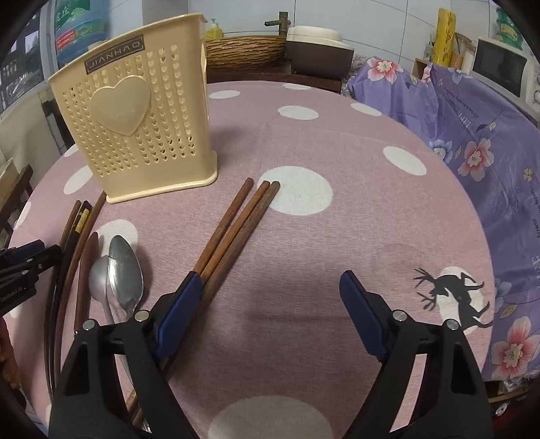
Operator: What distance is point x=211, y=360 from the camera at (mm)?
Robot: 99 mm
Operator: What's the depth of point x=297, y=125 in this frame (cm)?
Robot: 28.8 cm
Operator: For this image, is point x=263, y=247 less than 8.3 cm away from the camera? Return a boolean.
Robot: false
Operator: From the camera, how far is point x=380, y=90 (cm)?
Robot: 52.2 cm
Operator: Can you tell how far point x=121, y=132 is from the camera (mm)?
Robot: 129 mm
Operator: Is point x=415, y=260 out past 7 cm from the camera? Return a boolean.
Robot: true
